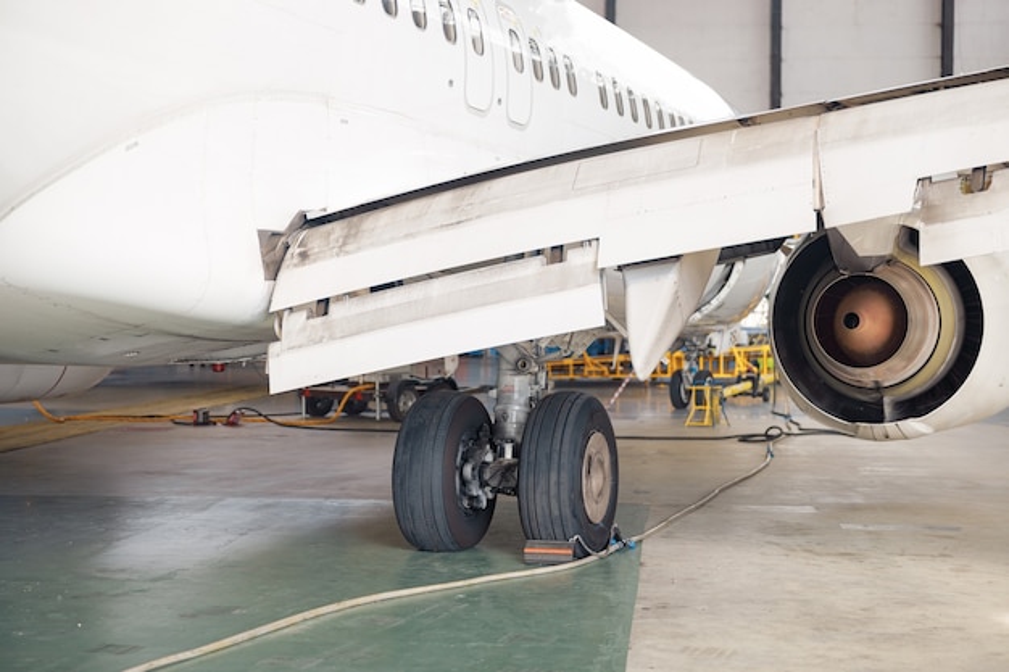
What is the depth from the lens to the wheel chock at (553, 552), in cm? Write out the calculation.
Edge pixels: (522, 553), (578, 554)
Real size across the line of sight ~ 29.3 cm
Apparent size = sqrt((578 - 522)**2 + (554 - 553)**2) = 56 px
Focal length ~ 1220 px
Depth = focal length * real size / apparent size = 1220 * 29.3 / 56 = 638.3 cm
